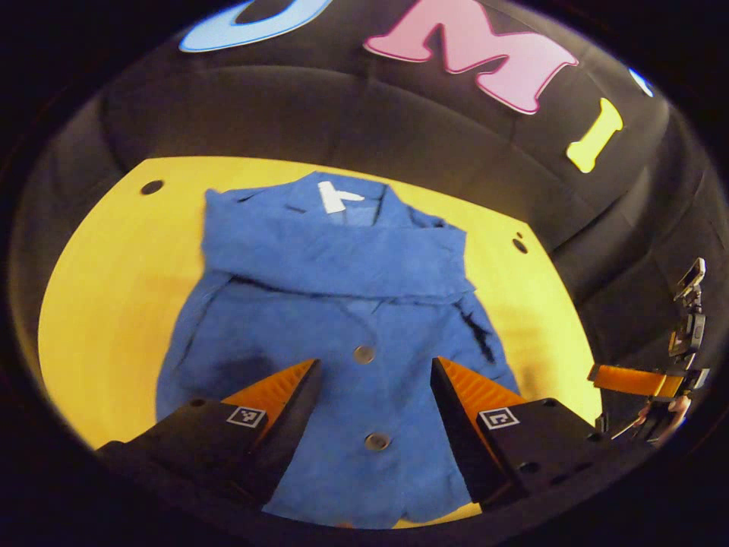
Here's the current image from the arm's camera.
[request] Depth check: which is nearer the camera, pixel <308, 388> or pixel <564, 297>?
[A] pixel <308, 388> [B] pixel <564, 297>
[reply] A
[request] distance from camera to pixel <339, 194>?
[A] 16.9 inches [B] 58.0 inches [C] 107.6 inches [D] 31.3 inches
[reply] A
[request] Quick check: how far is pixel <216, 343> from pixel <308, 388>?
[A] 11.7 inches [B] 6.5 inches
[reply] B
